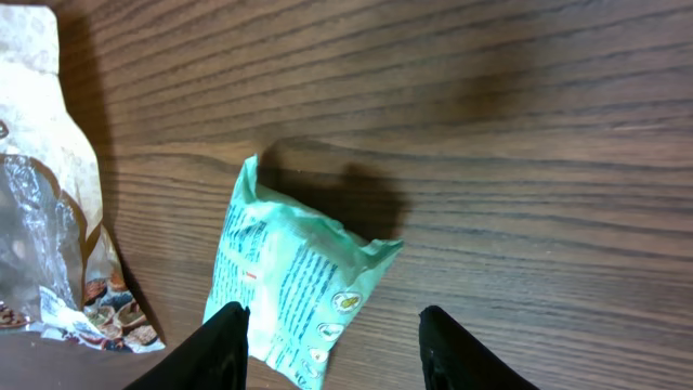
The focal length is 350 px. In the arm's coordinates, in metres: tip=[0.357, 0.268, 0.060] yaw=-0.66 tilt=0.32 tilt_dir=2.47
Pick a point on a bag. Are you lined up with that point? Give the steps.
Bag: pixel (66, 297)
Spot straight below the gripper: (382, 235)
Error right in the picture ≈ -0.187 m
Error up in the picture ≈ -0.074 m
Picture right, in the arm's axes = (cos(yaw), sin(yaw)) = (cos(-0.66), sin(-0.66)) = (0.790, -0.613)
Picture up, in the arm's axes = (-sin(yaw), cos(yaw)) = (0.613, 0.790)
Move = error right · picture right + error up · picture up = -0.187 · (0.790, -0.613) + (-0.074) · (0.613, 0.790) = (-0.193, 0.056) m
New position = tip + move = (0.357, 0.268) + (-0.193, 0.056) = (0.164, 0.324) m
Length of the move = √((-0.193)² + 0.056²) = 0.201 m
Lined up (within 0.02 m)? 0.201 ≥ 0.02, so no
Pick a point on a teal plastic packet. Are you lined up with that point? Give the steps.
Teal plastic packet: pixel (299, 269)
Spot straight below the gripper: (382, 235)
Error right in the picture ≈ -0.030 m
Error up in the picture ≈ -0.015 m
Picture right, in the arm's axes = (cos(yaw), sin(yaw)) = (cos(-0.66), sin(-0.66)) = (0.790, -0.613)
Picture up, in the arm's axes = (-sin(yaw), cos(yaw)) = (0.613, 0.790)
Move = error right · picture right + error up · picture up = -0.030 · (0.790, -0.613) + (-0.015) · (0.613, 0.790) = (-0.033, 0.007) m
New position = tip + move = (0.357, 0.268) + (-0.033, 0.007) = (0.324, 0.275) m
Length of the move = √((-0.033)² + 0.007²) = 0.034 m
Lined up (within 0.02 m)? 0.034 ≥ 0.02, so no
